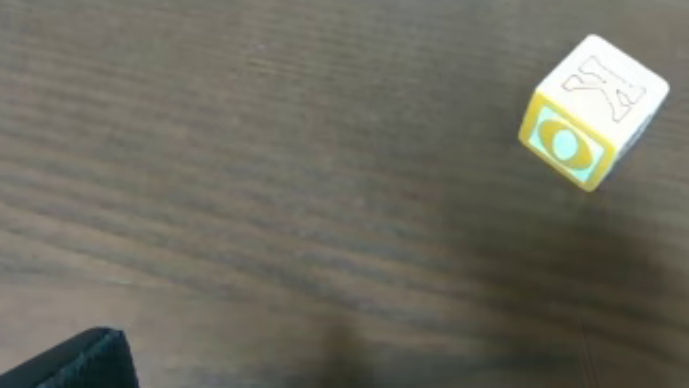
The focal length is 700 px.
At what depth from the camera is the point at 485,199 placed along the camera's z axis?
0.211 m

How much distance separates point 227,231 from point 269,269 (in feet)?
0.058

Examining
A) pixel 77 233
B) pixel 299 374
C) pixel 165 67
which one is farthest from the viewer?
pixel 165 67

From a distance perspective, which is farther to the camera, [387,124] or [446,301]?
[387,124]

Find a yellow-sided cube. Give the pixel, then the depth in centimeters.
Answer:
(594, 111), 19.0 centimeters

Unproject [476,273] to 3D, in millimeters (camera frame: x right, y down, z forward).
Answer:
(39, 23, 201)

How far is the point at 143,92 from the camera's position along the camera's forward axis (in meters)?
0.233

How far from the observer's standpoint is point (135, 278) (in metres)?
0.205

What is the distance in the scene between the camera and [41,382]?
0.274ft

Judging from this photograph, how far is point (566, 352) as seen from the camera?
7.48 inches

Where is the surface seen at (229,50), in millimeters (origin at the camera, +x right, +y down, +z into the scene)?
(-38, -49, 240)

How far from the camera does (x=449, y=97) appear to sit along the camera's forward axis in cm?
22.9

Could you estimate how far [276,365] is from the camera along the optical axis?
193 mm

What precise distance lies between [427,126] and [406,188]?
2.4 centimetres

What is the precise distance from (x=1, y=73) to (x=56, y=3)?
0.032 m

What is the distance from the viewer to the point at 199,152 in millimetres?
222

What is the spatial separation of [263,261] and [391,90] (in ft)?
0.230

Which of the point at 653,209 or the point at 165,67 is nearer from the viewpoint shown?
the point at 653,209
